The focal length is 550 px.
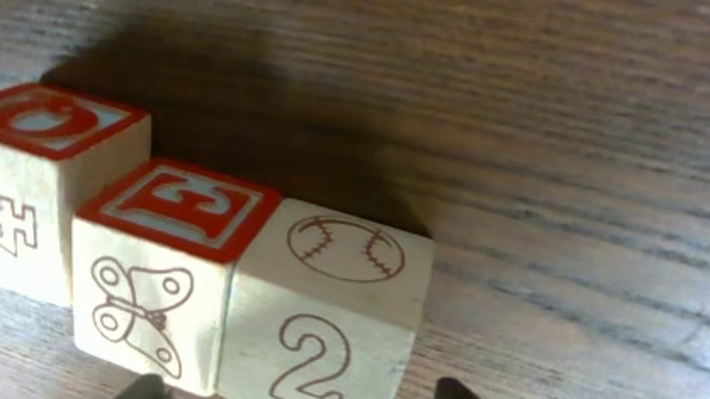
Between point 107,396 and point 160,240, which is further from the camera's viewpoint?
point 107,396

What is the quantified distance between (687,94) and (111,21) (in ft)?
0.34

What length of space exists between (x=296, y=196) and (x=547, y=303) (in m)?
0.05

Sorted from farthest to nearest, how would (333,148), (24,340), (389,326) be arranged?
(24,340) → (333,148) → (389,326)

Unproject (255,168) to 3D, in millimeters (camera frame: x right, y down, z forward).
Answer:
(-20, -6, 111)

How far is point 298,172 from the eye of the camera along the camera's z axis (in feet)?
0.36

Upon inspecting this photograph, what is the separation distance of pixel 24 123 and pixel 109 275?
3.2 cm

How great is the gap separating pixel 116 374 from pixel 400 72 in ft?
0.37

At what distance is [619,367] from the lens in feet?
0.37

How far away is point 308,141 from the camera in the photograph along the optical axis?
107mm

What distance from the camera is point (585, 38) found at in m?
0.09

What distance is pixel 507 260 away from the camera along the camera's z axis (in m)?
0.11

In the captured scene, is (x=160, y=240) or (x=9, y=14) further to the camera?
(x=9, y=14)

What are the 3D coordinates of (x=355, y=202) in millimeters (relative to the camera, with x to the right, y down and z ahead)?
(0, 1, 110)

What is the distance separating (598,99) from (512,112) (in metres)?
0.01

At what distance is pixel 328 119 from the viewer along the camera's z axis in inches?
4.10

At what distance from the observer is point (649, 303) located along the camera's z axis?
0.11m

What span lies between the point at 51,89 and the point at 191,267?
0.06 metres

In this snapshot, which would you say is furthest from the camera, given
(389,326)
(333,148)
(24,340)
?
(24,340)

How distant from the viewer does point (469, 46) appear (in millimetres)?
95

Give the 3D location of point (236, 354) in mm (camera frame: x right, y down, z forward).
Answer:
(-20, 26, 92)

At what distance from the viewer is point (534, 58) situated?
9.4 cm
